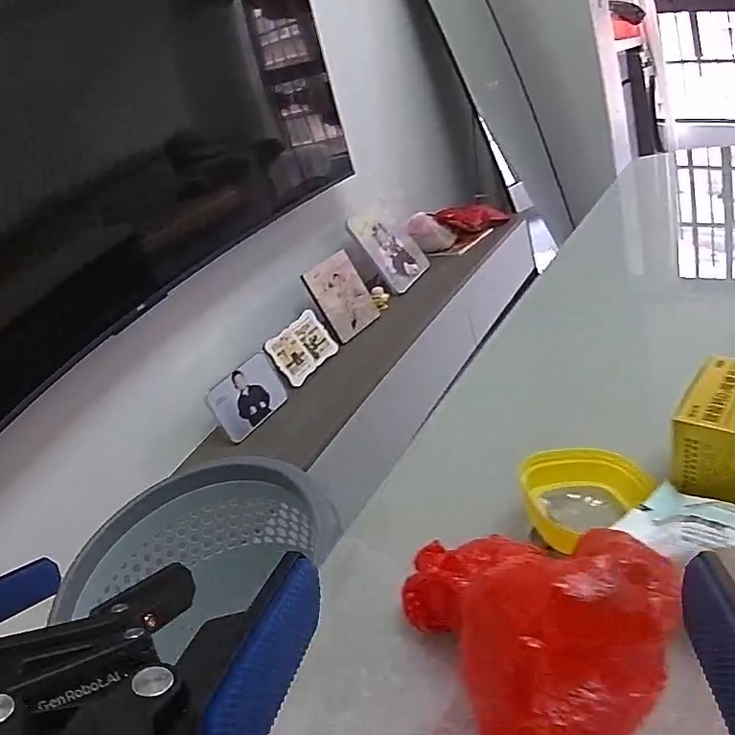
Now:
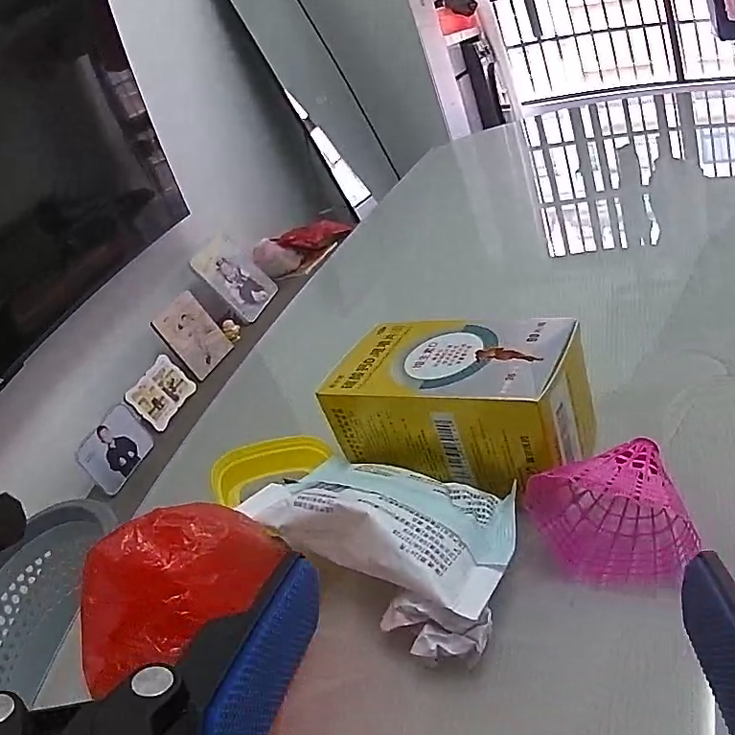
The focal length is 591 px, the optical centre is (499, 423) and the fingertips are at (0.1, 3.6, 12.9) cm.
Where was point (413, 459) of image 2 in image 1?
out of view
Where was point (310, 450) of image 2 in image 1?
[611, 467]
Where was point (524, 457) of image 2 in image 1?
out of view
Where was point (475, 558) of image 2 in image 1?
out of view
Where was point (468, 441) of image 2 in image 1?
out of view
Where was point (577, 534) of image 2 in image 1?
out of view
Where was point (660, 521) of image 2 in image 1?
out of view
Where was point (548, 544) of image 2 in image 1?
out of view
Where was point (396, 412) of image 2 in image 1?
out of view
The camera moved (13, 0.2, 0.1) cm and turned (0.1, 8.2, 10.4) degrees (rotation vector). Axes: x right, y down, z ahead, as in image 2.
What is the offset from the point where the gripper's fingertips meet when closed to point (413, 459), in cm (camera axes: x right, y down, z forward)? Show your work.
Same point in image 1: out of view, so can't triangulate
Estimated depth ≈ 28.1 cm
Right of the camera = (x − centre x) × depth / focal length = (413 − 499) × 28.1 / 591 = -4.1 cm
Down from the camera = (y − centre y) × depth / focal length = (459 − 423) × 28.1 / 591 = 1.7 cm
Offset = (right, down, depth) − fingertips = (-4.1, 1.7, 28.1) − (0.1, 3.6, 12.9) = (-4.2, -1.9, 15.2) cm
Between the fingers? no
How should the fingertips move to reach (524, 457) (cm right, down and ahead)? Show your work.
Same point in image 1: out of view, so can't triangulate
Estimated depth ≈ 25.3 cm
Right of the camera = (x − centre x) × depth / focal length = (524 − 499) × 25.3 / 591 = 1.1 cm
Down from the camera = (y − centre y) × depth / focal length = (457 − 423) × 25.3 / 591 = 1.5 cm
Offset = (right, down, depth) − fingertips = (1.1, 1.5, 25.3) − (0.1, 3.6, 12.9) = (1.0, -2.1, 12.4) cm
Between the fingers? no
